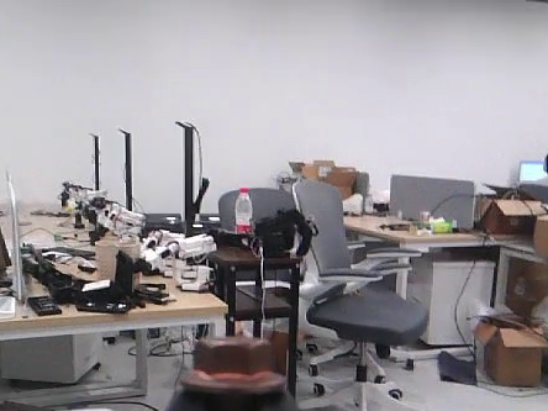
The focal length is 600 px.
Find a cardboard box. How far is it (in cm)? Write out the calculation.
Pixel: (514, 351)
Opposite edges: (503, 386), (513, 326)
Size in the image = sqrt((513 - 503)^2 + (386 - 326)^2) = 61 px
Actual size ≈ 30.2 cm
Depth = focal length * actual size / size in the image = 600 * 30.2 / 61 = 297.0 cm
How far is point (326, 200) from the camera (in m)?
2.621
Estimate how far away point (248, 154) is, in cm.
420.4
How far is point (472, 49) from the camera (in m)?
4.517
